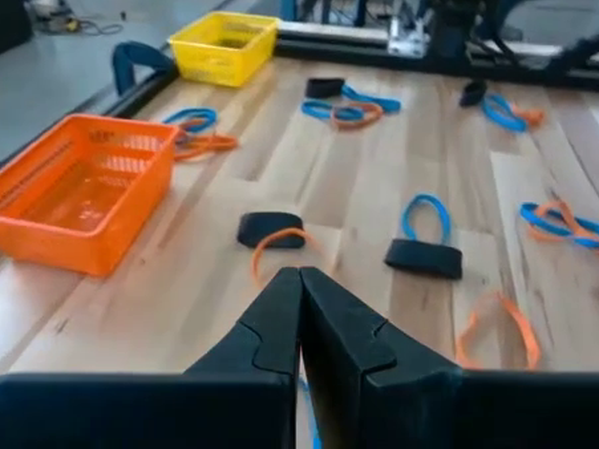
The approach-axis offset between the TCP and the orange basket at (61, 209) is 263 millimeters.
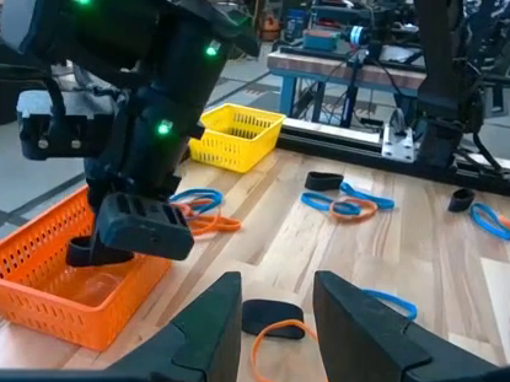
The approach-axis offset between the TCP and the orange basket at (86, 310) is 122 millimeters.
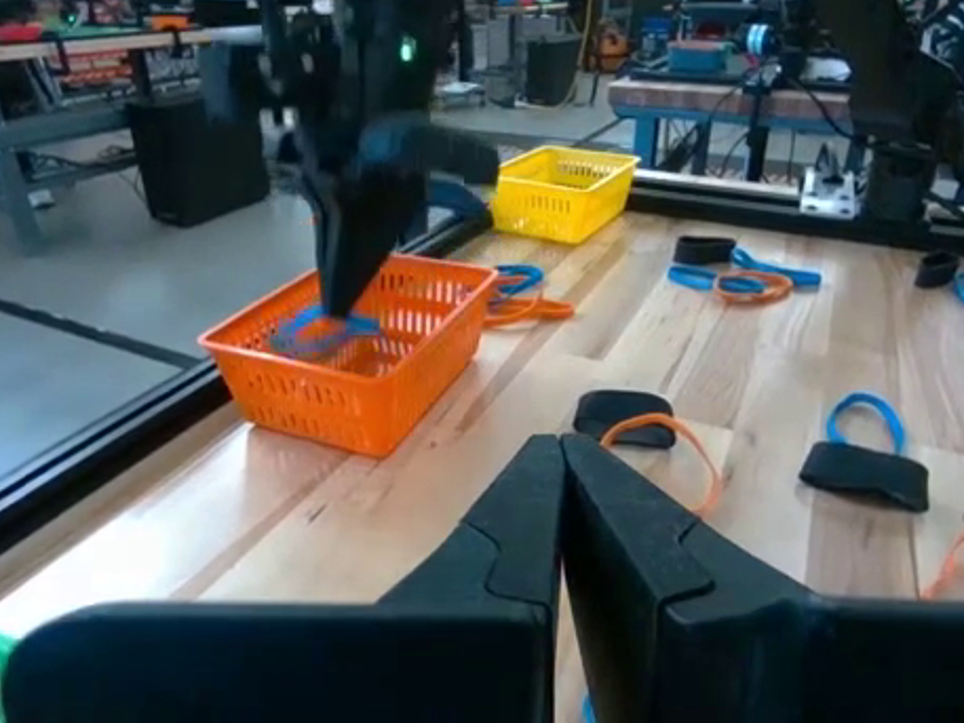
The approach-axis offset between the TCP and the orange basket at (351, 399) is 204 millimeters.
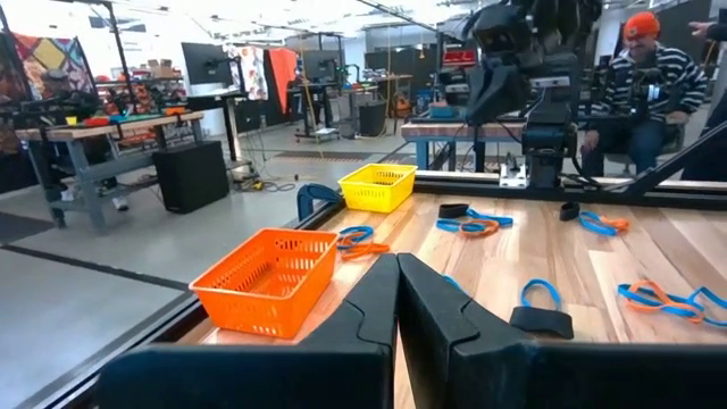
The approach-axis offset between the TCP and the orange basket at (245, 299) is 209 millimeters.
